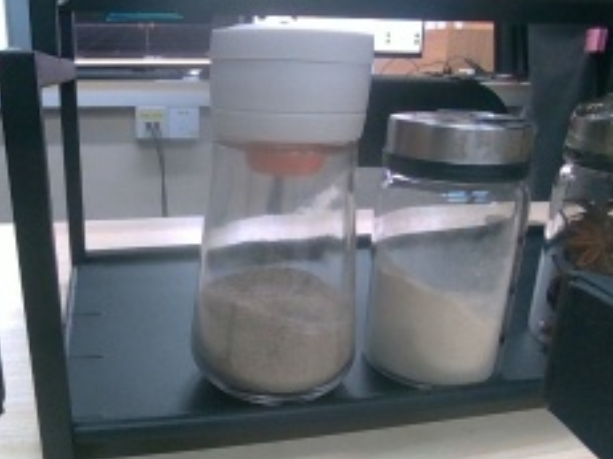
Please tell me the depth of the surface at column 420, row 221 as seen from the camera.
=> Approximately 278 mm.
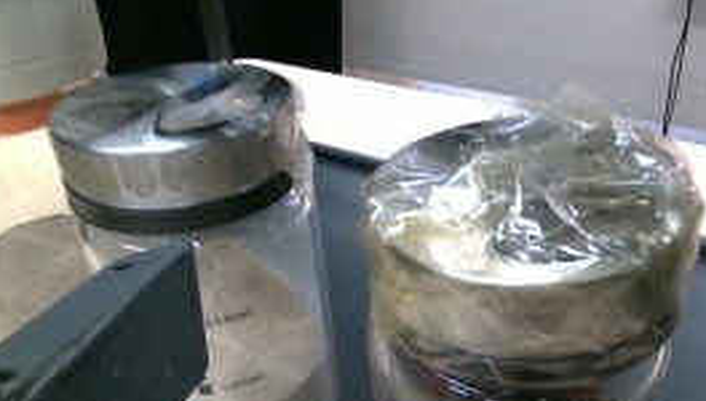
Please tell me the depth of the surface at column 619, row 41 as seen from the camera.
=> Approximately 1409 mm.
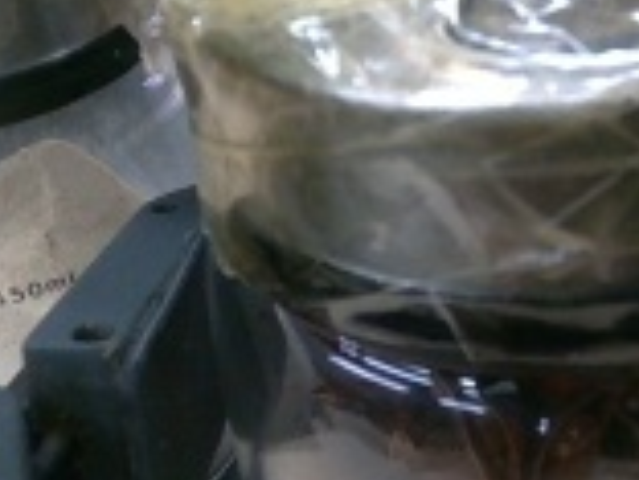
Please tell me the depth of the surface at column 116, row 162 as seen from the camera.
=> Approximately 119 mm.
